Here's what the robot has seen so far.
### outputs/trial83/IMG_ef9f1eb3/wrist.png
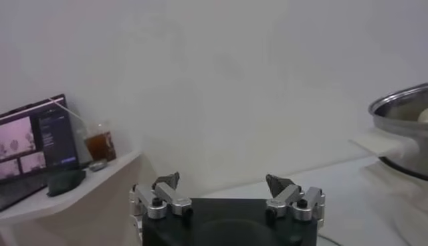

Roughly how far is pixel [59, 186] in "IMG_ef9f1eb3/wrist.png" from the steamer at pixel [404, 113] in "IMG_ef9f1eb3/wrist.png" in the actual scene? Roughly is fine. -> 28 inches
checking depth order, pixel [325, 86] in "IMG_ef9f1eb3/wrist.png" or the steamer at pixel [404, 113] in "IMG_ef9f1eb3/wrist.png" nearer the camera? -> the steamer at pixel [404, 113] in "IMG_ef9f1eb3/wrist.png"
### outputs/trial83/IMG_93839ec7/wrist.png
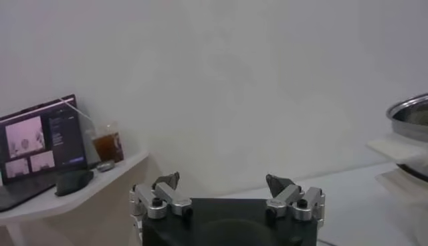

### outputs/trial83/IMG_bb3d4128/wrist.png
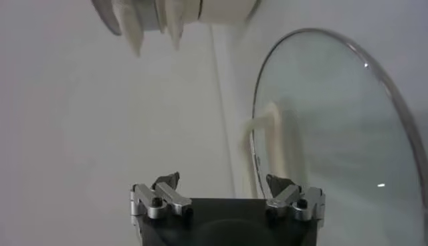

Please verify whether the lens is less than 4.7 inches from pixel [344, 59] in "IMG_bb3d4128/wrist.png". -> no
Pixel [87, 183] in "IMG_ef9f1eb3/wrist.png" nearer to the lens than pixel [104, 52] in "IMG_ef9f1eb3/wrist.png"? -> yes
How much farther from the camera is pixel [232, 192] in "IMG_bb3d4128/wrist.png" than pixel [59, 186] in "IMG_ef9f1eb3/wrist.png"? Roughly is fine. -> 6 inches
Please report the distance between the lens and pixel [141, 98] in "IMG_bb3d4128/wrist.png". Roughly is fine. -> 26 inches
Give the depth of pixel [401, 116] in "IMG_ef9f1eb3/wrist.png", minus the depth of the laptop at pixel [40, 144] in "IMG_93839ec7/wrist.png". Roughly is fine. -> -16 inches
